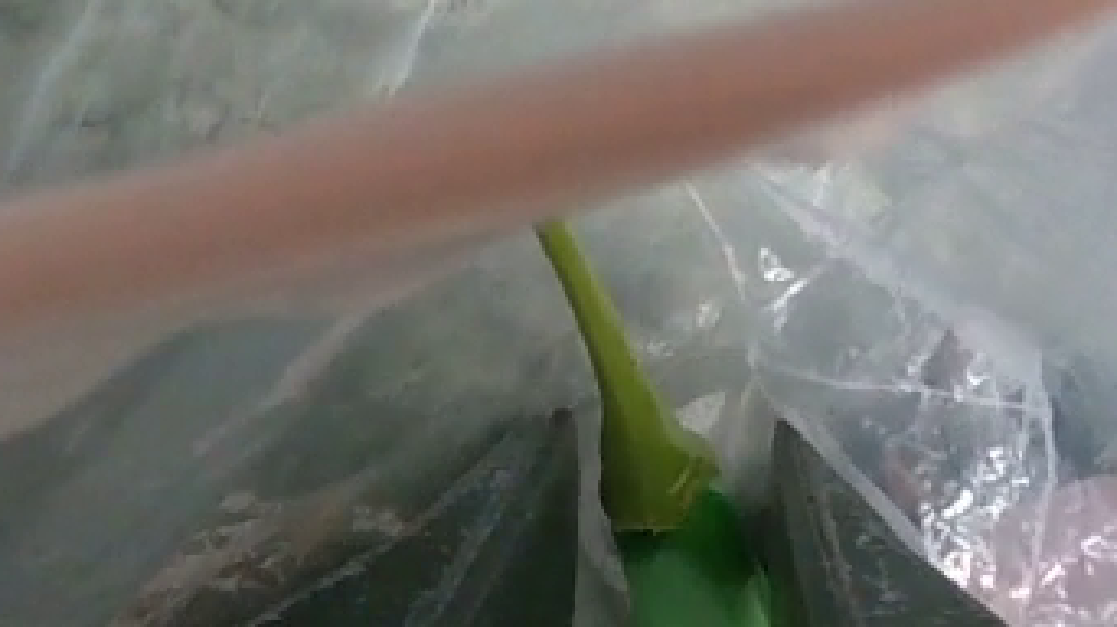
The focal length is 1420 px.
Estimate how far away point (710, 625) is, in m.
0.165
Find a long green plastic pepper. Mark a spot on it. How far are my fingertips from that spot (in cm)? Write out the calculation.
Where the fingertips would meet: pixel (673, 449), depth ≈ 14.9 cm
Long green plastic pepper: pixel (700, 599), depth ≈ 16.4 cm
Forward = object depth − fingertip depth = 16.4 − 14.9 = 1.5 cm
Right of the fingertips ≈ 0.3 cm
Down from the fingertips ≈ 1.9 cm
Straight-line distance = √(forward² + right² + down²) = √(1.5² + 0.3² + 1.9²) = 2.4 cm
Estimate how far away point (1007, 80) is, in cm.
21.3
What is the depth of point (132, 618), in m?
0.113
